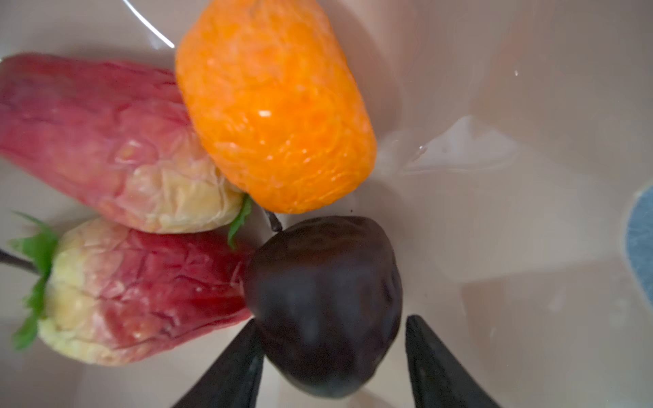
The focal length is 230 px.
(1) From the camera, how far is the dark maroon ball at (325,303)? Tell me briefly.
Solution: 0.075 m from the camera.
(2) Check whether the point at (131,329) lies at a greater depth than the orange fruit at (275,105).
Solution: Yes.
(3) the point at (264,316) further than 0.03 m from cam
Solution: Yes.
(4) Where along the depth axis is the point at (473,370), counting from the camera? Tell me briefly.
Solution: Close to 0.158 m.
